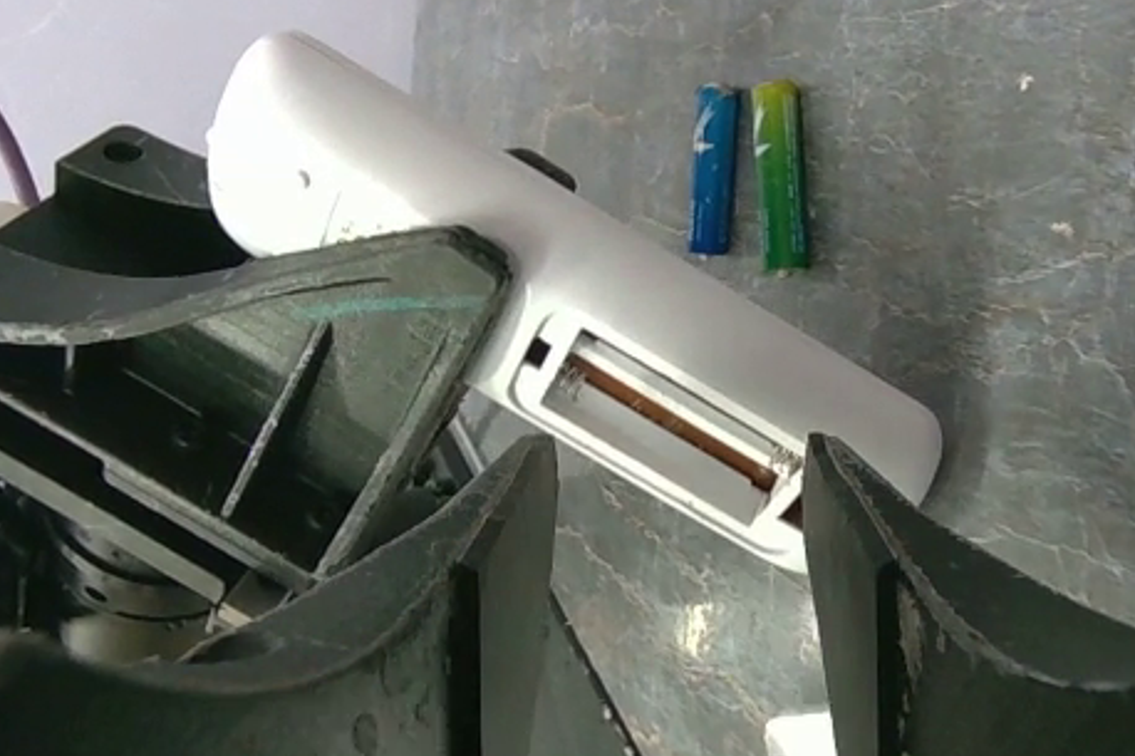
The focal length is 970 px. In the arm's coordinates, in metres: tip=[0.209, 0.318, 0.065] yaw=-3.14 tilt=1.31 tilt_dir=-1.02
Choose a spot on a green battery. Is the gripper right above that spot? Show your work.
Green battery: at (774, 100)
Spot straight below the gripper: (920, 450)
Error right in the image: about -0.043 m
Error up in the image: about 0.077 m
Image right, in the arm's axes = (cos(yaw), sin(yaw)) = (cos(-3.14), sin(-3.14)) = (-1.000, -0.002)
Image up, in the arm's axes = (-sin(yaw), cos(yaw)) = (0.002, -1.000)
Move = error right * image right + error up * image up = -0.043 * (-1.000, -0.002) + 0.077 * (0.002, -1.000) = (0.043, -0.077) m
Goal = tip + move = (0.209, 0.318) + (0.043, -0.077) = (0.252, 0.241) m
Distance to move = sqrt(0.043^2 + (-0.077)^2) = 0.088 m
Lined up (within 0.02 m)? 0.088 >= 0.02, so no
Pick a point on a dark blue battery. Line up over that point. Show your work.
Dark blue battery: at (719, 102)
Spot straight below the gripper: (920, 450)
Error right in the image: about -0.068 m
Error up in the image: about 0.084 m
Image right, in the arm's axes = (cos(yaw), sin(yaw)) = (cos(-3.14), sin(-3.14)) = (-1.000, -0.002)
Image up, in the arm's axes = (-sin(yaw), cos(yaw)) = (0.002, -1.000)
Move = error right * image right + error up * image up = -0.068 * (-1.000, -0.002) + 0.084 * (0.002, -1.000) = (0.068, -0.084) m
Goal = tip + move = (0.209, 0.318) + (0.068, -0.084) = (0.277, 0.234) m
Distance to move = sqrt(0.068^2 + (-0.084)^2) = 0.108 m
Lined up to begin with (within 0.02 m)? 0.108 >= 0.02, so no
